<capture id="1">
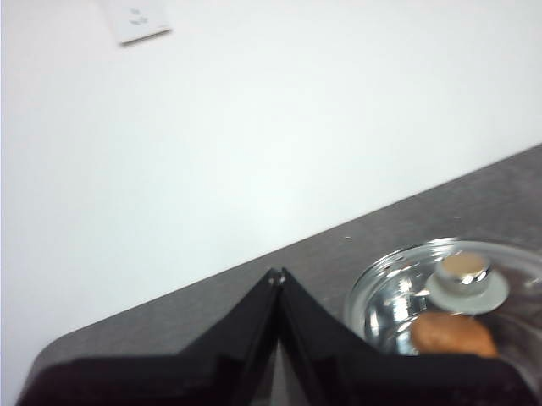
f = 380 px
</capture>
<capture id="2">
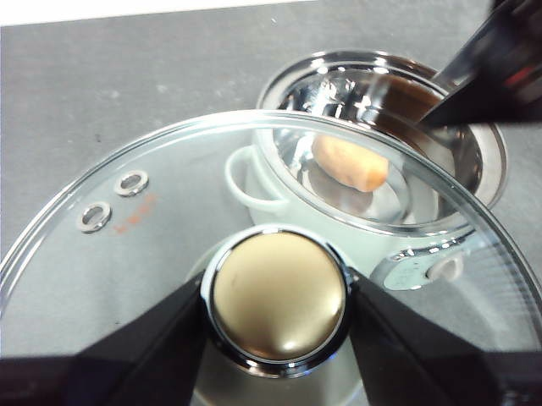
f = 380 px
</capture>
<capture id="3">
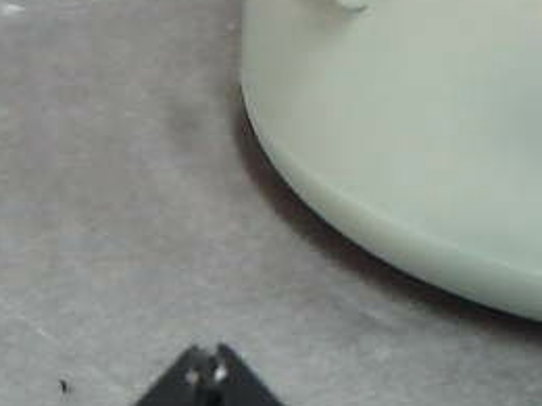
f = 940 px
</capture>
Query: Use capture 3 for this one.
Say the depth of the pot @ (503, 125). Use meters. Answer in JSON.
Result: {"result_m": 0.238}
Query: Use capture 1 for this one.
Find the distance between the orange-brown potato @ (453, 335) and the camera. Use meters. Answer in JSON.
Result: {"result_m": 0.396}
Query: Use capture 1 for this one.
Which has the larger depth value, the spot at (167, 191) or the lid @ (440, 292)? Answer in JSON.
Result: {"result": "spot at (167, 191)"}
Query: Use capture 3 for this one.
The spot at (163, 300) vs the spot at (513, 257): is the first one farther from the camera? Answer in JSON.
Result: {"result": true}
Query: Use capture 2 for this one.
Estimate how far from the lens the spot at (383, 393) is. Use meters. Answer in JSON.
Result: {"result_m": 0.093}
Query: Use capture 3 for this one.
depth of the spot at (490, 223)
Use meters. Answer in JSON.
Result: {"result_m": 0.254}
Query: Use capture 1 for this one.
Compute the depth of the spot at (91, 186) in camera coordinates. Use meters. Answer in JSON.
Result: {"result_m": 0.688}
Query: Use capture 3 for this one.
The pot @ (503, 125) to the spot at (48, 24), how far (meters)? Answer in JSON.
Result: {"result_m": 0.281}
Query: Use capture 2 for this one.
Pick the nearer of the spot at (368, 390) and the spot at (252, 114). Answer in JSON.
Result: {"result": "spot at (368, 390)"}
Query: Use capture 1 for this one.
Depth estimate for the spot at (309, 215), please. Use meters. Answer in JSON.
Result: {"result_m": 0.837}
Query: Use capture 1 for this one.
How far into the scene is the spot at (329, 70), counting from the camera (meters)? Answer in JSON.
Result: {"result_m": 0.734}
